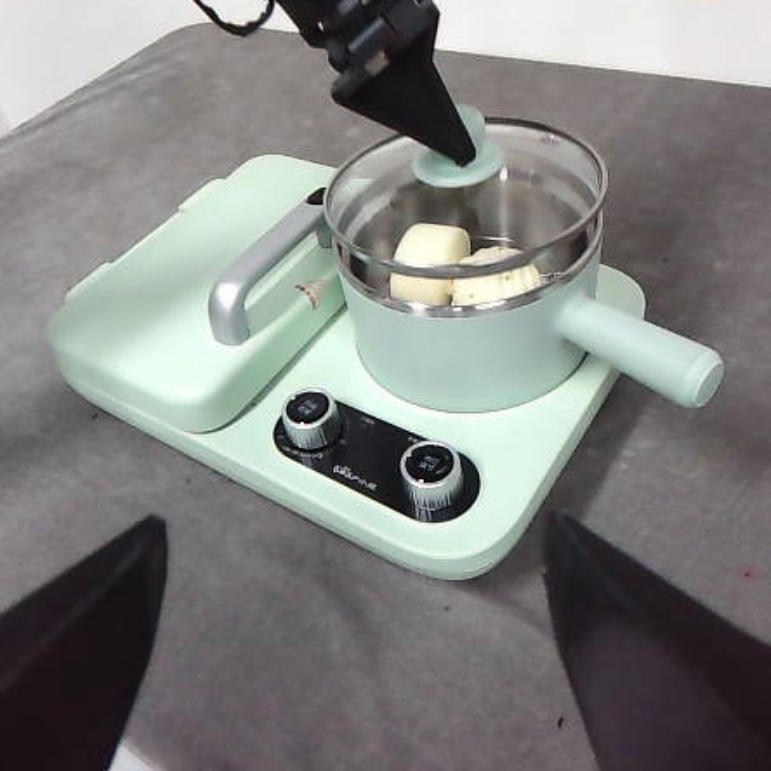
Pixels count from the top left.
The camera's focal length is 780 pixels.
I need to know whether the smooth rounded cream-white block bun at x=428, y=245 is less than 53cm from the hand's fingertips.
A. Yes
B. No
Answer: A.
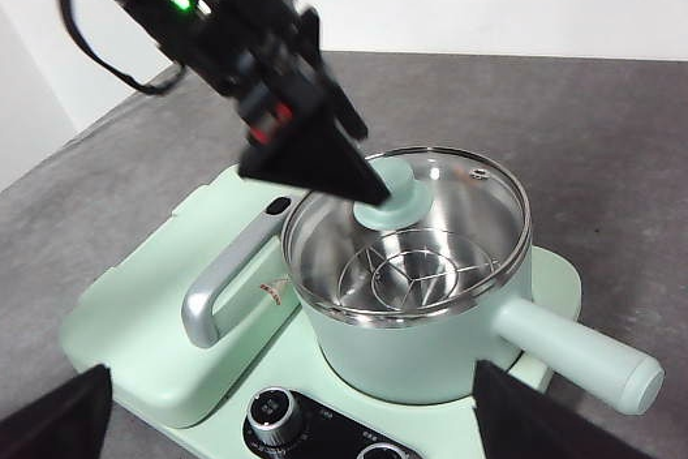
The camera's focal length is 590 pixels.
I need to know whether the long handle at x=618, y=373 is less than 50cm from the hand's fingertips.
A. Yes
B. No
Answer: A.
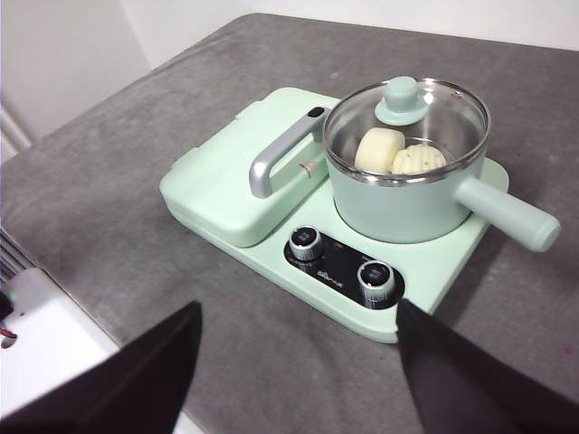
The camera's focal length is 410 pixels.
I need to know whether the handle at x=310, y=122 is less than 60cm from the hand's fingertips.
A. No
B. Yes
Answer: B.
